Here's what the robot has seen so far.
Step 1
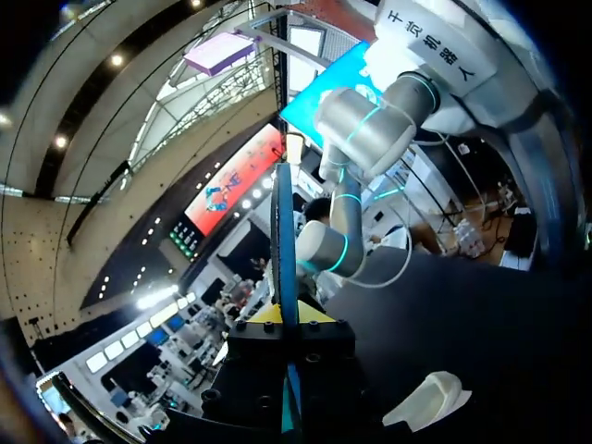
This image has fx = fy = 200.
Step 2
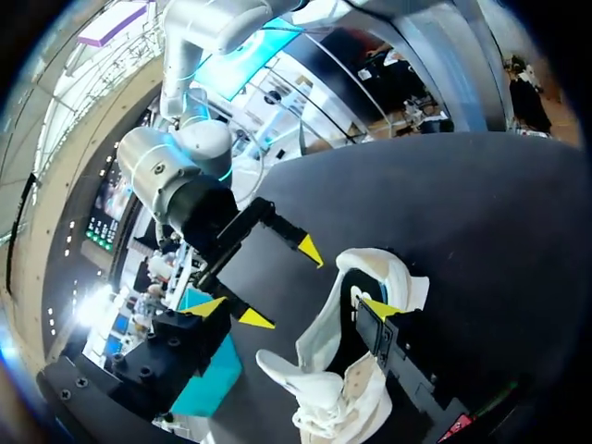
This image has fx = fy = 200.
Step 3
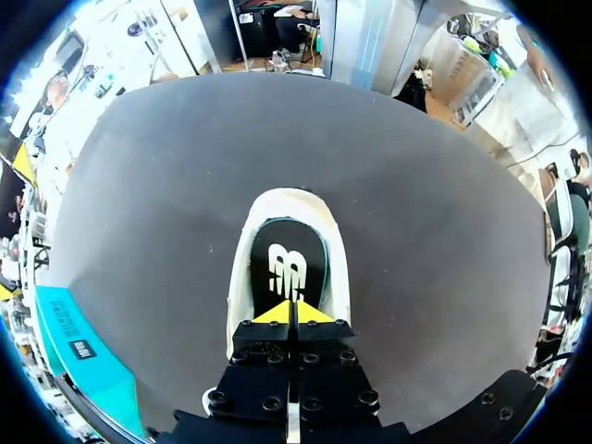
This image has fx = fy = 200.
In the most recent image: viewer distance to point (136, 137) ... 1 foot
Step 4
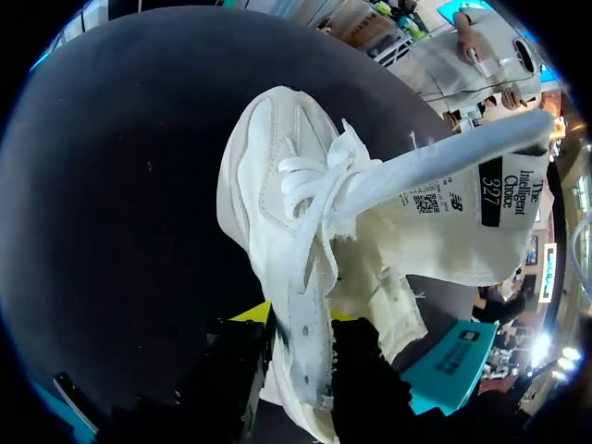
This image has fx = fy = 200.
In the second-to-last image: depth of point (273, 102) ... 1 foot
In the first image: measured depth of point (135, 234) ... 16 feet
